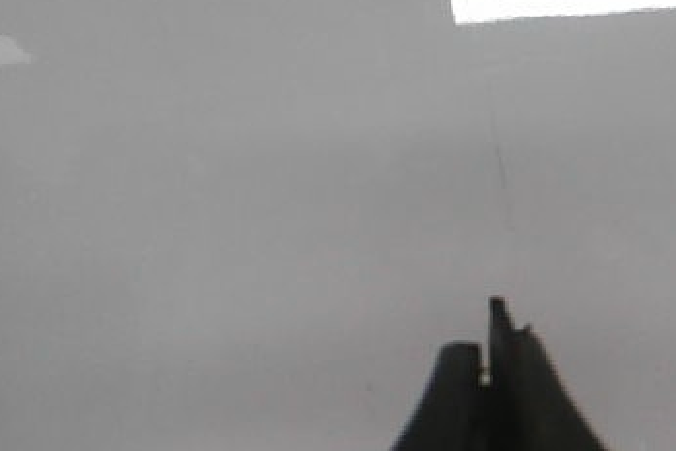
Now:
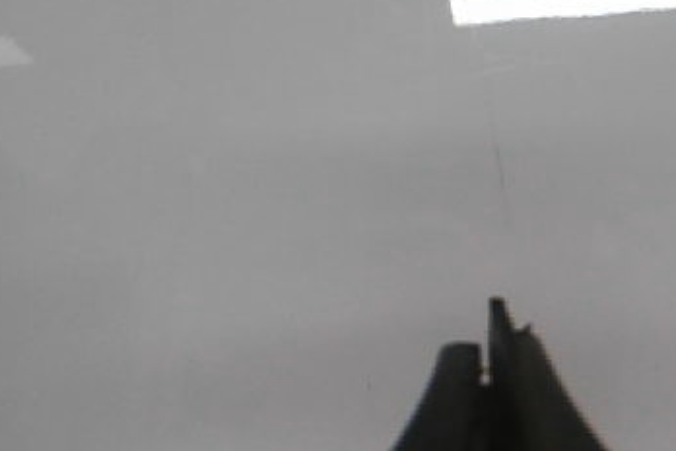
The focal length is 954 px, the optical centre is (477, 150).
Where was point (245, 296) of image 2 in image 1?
[245, 296]
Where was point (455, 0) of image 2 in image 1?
[456, 0]
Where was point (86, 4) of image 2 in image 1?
[85, 4]
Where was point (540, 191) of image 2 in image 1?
[541, 191]
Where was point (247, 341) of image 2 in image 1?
[247, 341]
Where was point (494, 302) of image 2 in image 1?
[494, 302]
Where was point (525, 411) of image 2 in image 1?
on the gripper
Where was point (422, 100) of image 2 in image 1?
[422, 99]
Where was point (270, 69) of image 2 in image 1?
[270, 68]
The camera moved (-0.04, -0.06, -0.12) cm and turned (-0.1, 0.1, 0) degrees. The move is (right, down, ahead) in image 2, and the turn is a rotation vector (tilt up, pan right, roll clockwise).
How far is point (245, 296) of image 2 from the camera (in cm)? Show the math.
Match in image 1: (245, 296)
Lens distortion: small
Without the rotation = (245, 296) rotated by (0.1, -0.1, 0) degrees = (243, 294)
Parallax in x = 243 - 245 = -2 px, too small to triangulate
Depth ~ 32.7 cm
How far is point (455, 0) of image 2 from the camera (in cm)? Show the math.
Match in image 1: (456, 0)
Lens distortion: small
Without the rotation = (456, 0) rotated by (0.1, -0.1, 0) degrees = (454, -2)
Parallax in y = -2 - 0 = -2 px, too small to triangulate
Depth ~ 31.2 cm
